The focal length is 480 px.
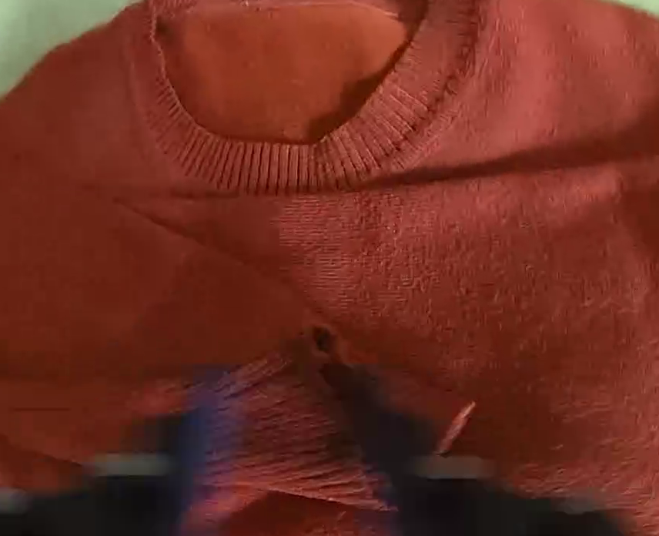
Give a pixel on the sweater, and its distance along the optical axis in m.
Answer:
[523,249], 0.135 m

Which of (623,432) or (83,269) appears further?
(83,269)

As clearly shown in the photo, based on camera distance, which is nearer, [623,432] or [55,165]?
[623,432]

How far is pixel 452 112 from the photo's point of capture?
0.146 metres

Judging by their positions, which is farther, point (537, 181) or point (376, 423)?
point (537, 181)

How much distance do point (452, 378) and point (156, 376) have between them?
0.327 ft

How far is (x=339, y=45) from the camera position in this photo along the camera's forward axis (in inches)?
6.32

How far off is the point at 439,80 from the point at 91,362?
0.163 meters

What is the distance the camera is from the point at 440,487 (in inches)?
2.96

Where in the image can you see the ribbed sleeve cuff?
(292, 432)

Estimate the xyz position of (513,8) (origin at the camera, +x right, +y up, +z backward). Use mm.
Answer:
(64, 85, -133)

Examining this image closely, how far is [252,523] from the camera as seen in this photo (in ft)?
0.435

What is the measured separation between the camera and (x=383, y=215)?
157mm

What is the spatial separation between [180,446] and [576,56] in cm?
15.7

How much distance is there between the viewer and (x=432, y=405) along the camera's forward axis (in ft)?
0.406

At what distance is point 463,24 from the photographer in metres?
0.141

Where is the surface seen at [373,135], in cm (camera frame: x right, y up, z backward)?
(1.6, 4.5, -15.8)

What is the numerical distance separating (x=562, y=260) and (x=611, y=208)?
2.2cm

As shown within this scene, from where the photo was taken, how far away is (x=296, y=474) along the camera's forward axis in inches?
4.97
